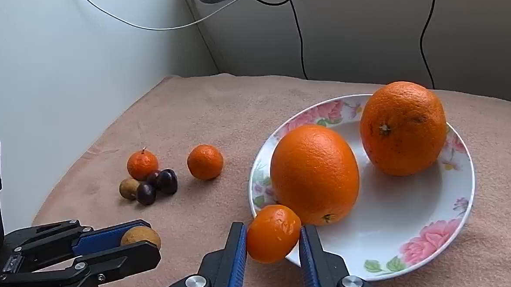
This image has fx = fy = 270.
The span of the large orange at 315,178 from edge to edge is 5.9 cm.
